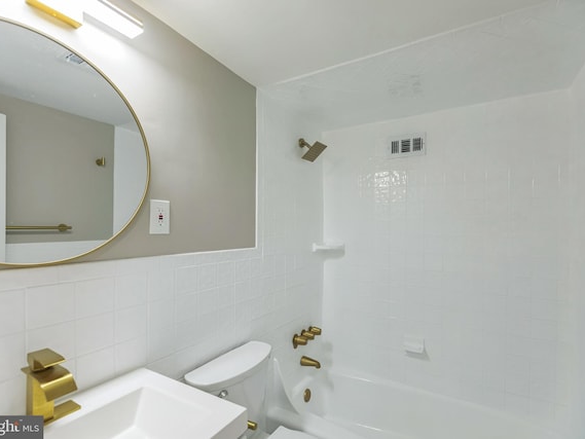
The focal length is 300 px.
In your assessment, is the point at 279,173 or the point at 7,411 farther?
the point at 279,173

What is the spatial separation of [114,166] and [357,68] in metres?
1.20

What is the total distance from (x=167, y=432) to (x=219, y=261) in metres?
0.73

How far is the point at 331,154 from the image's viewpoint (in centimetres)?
248

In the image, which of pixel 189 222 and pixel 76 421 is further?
pixel 189 222

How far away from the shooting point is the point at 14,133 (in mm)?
881

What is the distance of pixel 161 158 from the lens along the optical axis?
1.26 m

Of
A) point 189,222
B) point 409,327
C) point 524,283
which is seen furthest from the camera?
point 409,327

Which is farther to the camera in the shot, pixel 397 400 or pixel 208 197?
pixel 397 400

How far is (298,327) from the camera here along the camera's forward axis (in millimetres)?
2148

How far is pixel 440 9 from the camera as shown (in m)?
1.13

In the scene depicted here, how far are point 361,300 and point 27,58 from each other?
2201mm

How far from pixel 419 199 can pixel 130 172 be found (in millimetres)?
1780

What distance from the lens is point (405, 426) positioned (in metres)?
2.01

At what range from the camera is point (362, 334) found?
2.30 meters

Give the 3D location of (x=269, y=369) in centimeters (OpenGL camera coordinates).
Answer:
(-13, -87, -177)

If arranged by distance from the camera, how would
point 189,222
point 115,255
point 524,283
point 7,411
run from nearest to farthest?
point 7,411 → point 115,255 → point 189,222 → point 524,283

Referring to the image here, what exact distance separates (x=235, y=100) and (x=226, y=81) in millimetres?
101

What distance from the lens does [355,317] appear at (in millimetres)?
2333

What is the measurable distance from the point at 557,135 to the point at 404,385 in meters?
1.86

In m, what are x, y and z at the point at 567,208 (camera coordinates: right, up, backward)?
(1.57, 0.07, -1.70)

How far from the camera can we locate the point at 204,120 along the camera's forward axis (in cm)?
145

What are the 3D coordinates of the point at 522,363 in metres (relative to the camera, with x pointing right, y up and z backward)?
(1.39, -0.87, -1.80)
